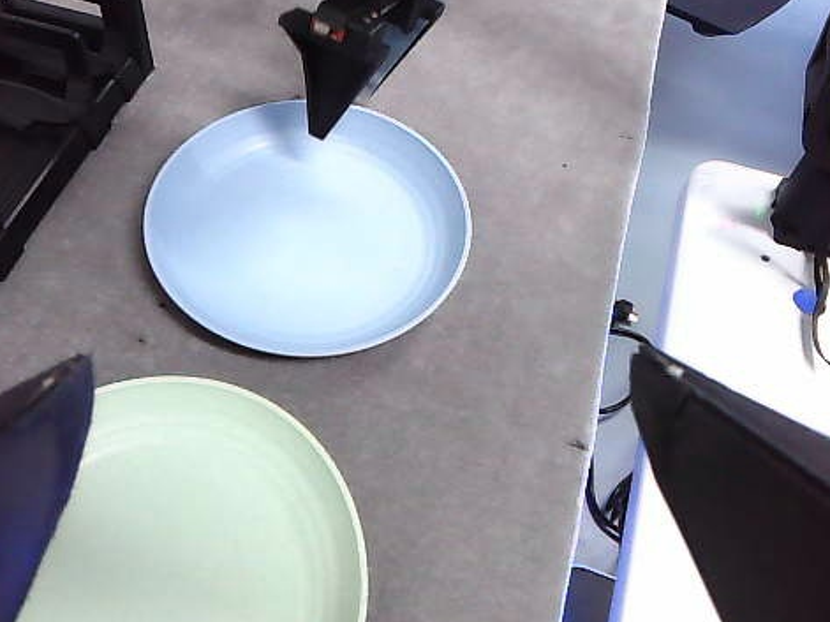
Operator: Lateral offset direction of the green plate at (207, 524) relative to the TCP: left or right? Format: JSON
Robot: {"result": "left"}
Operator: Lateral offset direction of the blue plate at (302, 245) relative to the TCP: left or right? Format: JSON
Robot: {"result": "left"}
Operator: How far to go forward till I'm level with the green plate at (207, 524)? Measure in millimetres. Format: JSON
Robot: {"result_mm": 200}
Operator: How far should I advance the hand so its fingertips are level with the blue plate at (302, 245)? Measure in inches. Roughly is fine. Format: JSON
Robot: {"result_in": 14}
